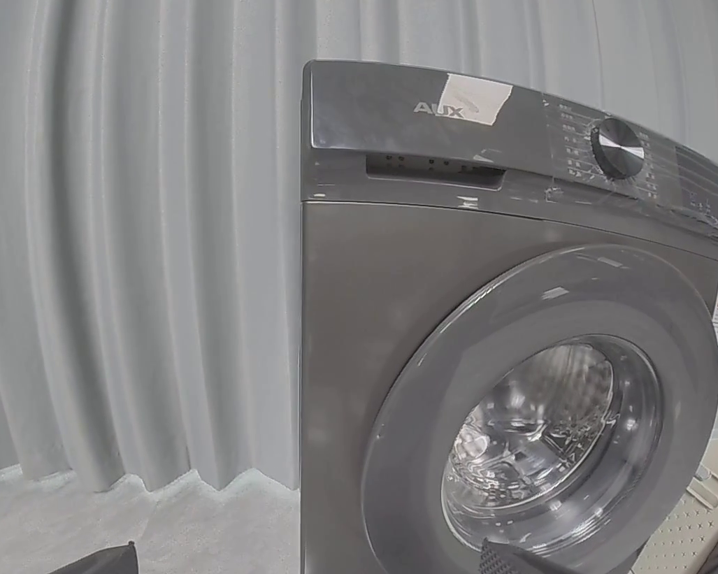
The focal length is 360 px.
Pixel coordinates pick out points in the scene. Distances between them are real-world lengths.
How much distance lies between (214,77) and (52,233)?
0.518 meters

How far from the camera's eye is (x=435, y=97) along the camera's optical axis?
0.989 ft

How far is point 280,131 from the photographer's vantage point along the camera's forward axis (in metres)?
0.770

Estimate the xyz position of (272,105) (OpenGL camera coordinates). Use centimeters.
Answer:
(-17.5, 40.0, -75.8)

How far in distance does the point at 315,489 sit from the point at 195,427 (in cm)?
64.2

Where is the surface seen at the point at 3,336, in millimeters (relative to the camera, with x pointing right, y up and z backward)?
(-927, -83, -682)

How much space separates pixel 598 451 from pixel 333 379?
0.428 meters

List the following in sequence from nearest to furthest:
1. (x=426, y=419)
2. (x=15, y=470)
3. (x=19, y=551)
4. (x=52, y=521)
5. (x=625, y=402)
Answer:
(x=426, y=419) → (x=625, y=402) → (x=19, y=551) → (x=52, y=521) → (x=15, y=470)

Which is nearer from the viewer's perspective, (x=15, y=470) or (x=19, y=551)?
(x=19, y=551)

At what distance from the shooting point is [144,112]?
29.18 inches

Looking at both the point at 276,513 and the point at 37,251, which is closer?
the point at 37,251

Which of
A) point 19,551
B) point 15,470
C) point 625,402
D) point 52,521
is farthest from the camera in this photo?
point 15,470

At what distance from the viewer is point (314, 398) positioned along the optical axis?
326 mm

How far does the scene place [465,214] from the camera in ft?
1.045

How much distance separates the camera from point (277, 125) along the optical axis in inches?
30.22

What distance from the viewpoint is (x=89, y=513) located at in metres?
0.670

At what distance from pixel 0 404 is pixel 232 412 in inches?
28.96

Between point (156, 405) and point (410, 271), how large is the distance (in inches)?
31.83

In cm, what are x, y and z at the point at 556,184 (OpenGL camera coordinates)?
(18.0, 9.8, -32.1)

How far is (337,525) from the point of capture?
1.141 feet

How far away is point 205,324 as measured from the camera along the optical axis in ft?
2.611

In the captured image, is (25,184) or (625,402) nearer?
(625,402)

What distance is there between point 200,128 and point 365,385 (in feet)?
2.298
